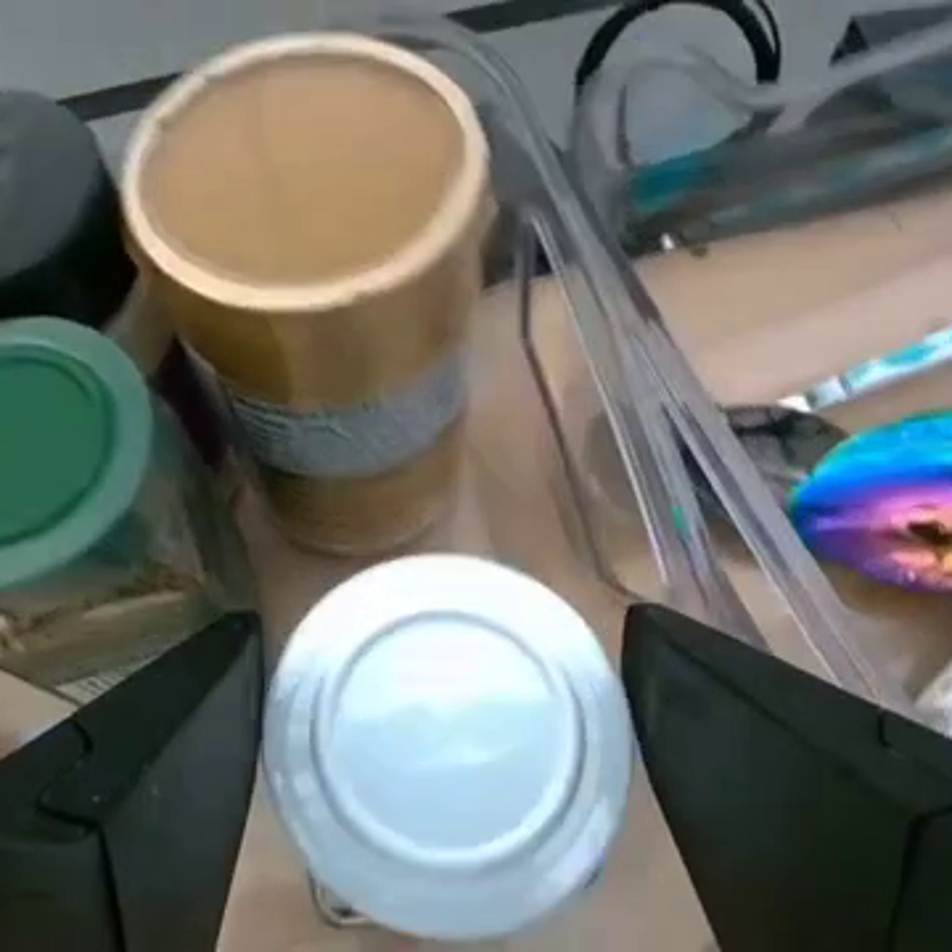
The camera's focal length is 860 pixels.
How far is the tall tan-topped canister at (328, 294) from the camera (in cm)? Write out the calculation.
True span ≈ 5.3 cm
Endpoints: (149, 294), (477, 294)
Span in the image = 477 - 149 = 328 px
Depth = focal length · true span / span in the image = 860 · 5.3 / 328 = 13.9 cm
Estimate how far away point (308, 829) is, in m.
0.098
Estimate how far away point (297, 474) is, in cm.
17.1
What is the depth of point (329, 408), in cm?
14.6
